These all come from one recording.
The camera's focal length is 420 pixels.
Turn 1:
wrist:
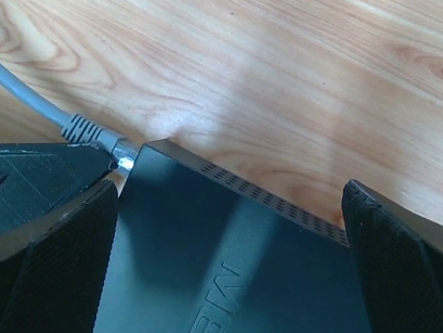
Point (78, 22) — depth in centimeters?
It's about 17.5 cm away.

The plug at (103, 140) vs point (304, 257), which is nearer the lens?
Pretty sure it's point (304, 257).

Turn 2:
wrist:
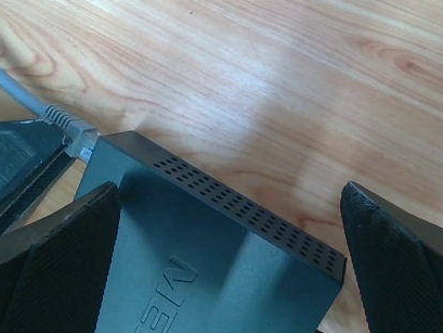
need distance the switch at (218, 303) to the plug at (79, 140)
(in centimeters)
Around 8.1 cm, point to point.

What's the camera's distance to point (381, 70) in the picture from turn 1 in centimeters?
The depth is 15.3 cm.

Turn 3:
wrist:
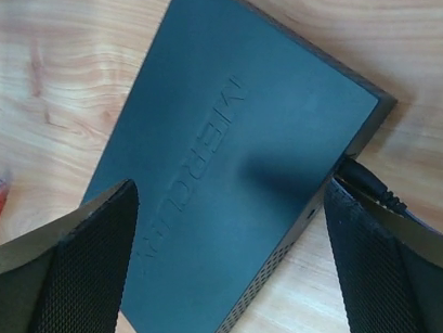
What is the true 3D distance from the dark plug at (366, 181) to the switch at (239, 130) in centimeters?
Straight line: 5.1 cm.

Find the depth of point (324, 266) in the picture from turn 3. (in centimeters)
The camera is 17.6 cm from point (324, 266) in the picture from turn 3.

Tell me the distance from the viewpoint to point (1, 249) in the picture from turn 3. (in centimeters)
I'd estimate 9.2 cm.

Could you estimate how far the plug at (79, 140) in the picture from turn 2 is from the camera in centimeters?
Looks like 16.6 cm.

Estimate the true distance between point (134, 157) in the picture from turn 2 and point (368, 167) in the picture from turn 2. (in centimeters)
approx 8.3 cm

